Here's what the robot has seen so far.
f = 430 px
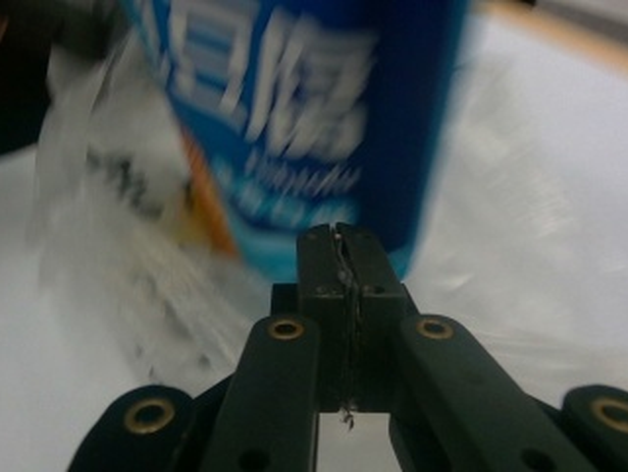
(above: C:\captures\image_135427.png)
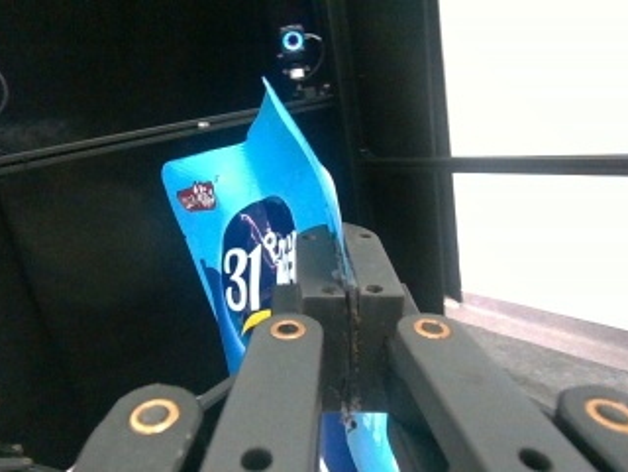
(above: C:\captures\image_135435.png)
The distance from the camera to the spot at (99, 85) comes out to 108 centimetres.
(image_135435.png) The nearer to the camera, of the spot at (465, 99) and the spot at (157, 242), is the spot at (157, 242).
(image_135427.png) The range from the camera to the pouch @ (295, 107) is 11 centimetres.
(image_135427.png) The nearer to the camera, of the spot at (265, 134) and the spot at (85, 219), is the spot at (265, 134).
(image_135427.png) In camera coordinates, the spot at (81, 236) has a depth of 27 centimetres.
